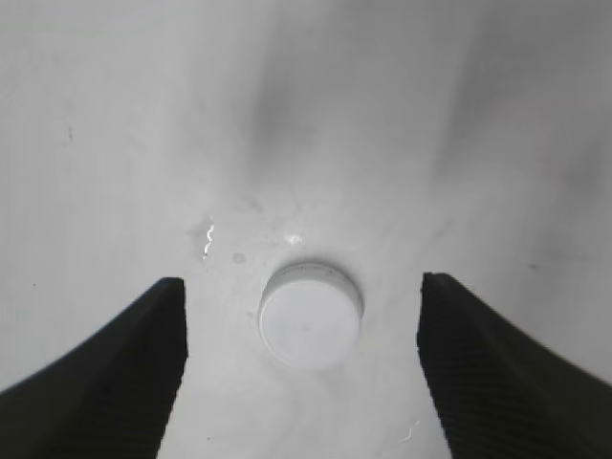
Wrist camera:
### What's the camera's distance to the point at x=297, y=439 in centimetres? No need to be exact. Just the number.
20

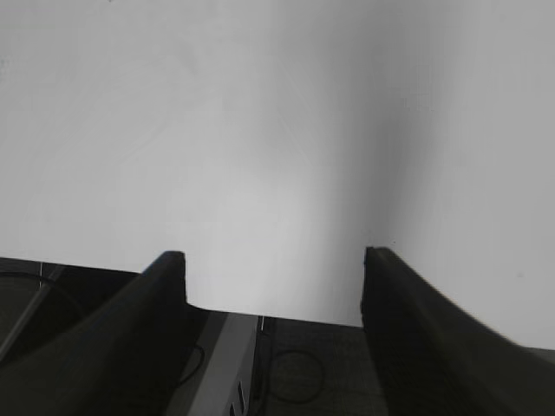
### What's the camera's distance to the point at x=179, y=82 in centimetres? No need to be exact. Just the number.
32

